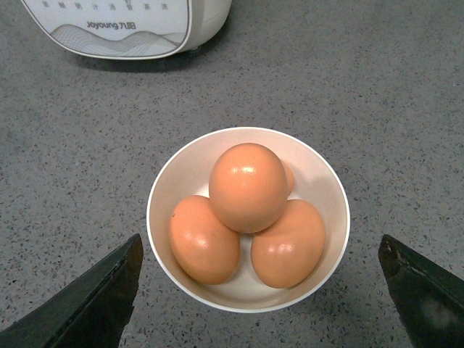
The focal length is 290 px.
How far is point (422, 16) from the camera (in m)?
0.348
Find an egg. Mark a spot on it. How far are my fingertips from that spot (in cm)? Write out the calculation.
Where the fingertips would meet: at (255, 242), depth ≈ 10.0 cm
Egg: at (287, 249), depth ≈ 15.6 cm
Forward = object depth - fingertip depth = 15.6 - 10.0 = 5.6 cm
Right of the fingertips ≈ 2.2 cm
Down from the fingertips ≈ 1.6 cm
Straight-line distance = √(forward² + right² + down²) = √(5.6² + 2.2² + 1.6²) = 6.2 cm
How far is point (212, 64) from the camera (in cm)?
30.6
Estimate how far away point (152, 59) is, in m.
0.313
